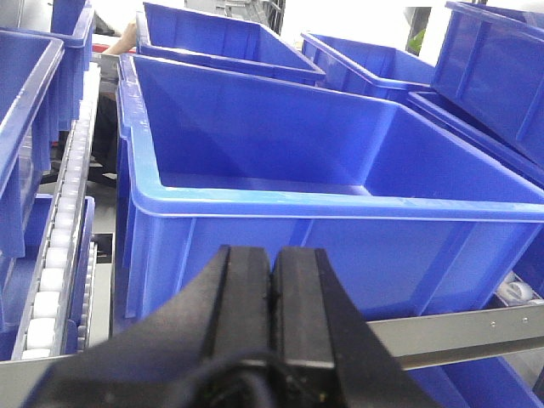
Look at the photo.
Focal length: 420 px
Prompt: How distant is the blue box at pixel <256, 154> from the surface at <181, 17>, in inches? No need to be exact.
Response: Approximately 33 inches.

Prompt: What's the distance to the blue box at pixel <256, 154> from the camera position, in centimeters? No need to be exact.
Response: About 65 centimeters from the camera.

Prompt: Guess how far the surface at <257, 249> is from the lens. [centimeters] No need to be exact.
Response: Maybe 11 centimeters.

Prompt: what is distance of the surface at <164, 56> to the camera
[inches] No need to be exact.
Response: 31 inches or so.

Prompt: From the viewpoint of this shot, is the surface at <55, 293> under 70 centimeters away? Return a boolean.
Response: True

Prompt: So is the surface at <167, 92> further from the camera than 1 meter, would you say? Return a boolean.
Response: False

